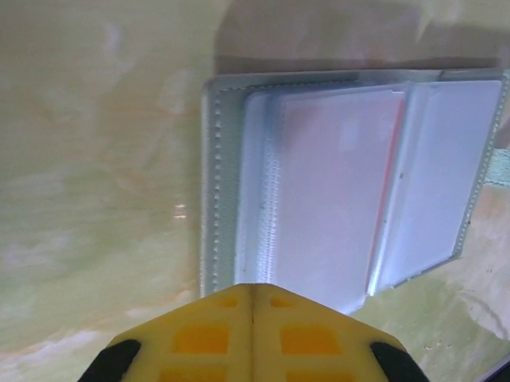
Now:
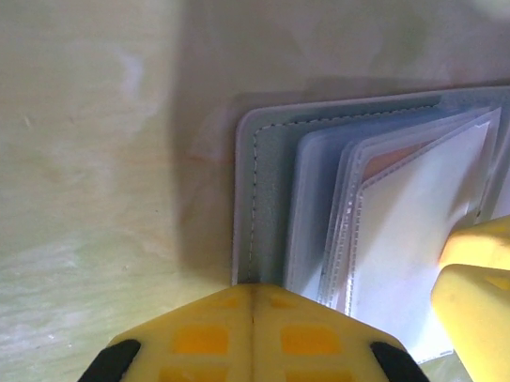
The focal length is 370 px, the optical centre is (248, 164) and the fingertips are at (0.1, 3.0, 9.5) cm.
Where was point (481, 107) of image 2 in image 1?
[393, 84]
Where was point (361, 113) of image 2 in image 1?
[297, 82]
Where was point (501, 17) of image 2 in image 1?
[402, 16]
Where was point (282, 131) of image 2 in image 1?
[237, 94]
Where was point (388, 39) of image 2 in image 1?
[312, 25]
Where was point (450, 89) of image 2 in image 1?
[367, 69]
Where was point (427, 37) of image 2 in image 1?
[344, 26]
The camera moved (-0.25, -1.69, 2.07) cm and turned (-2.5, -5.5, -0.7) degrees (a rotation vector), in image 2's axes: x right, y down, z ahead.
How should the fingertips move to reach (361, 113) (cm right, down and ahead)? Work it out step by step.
In image 1: (297, 82)
Lens distortion: small
Without the rotation = (297, 82) rotated by (2.5, 5.5, 0.7) degrees = (336, 64)
Disparity in y = 64 − 113 = -49 px
Pixels from centre = 64 − 164 = -100 px
Depth = (focal length × move down − pixels from centre × move ahead) / disparity = (370 × (-1.69) − (-100) × 2.07) / (-49) = (-625.3 − (-207)) / (-49) = -418.3 / (-49) = 8.5 cm
Right of the camera = (x − centre x) × depth / focal length = (361 − 248) × 8.5 / 370 = 2.6 cm
Down from the camera = (y − centre y) × depth / focal length = (113 − 164) × 8.5 / 370 = -1.2 cm
Offset = (right, down, depth) − fingertips = (2.6, -1.2, 8.5) − (0.1, 3.0, 9.5) = (2.5, -4.2, -1.0) cm
Would closing now pinch that exact spot? no
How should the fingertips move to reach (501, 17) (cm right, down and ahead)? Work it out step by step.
In image 1: (402, 16)
Lens distortion: small
Without the rotation = (402, 16) rotated by (2.5, 5.5, 0.7) degrees = (451, -8)
Disparity in x = 451 − 501 = -50 px
Pixels from centre = 451 − 248 = 203 px
Depth = (focal length × move right − pixels from centre × move ahead) / disparity = (370 × (-0.25) − 203 × 2.07) / (-50) = (-92.5 − 420.21) / (-50) = -512.71 / (-50) = 10.3 cm
Right of the camera = (x − centre x) × depth / focal length = (501 − 248) × 10.3 / 370 = 7.0 cm
Down from the camera = (y − centre y) × depth / focal length = (17 − 164) × 10.3 / 370 = -4.1 cm
Offset = (right, down, depth) − fingertips = (7.0, -4.1, 10.3) − (0.1, 3.0, 9.5) = (6.9, -7.1, 0.8) cm
Would closing now pinch that exact spot? no
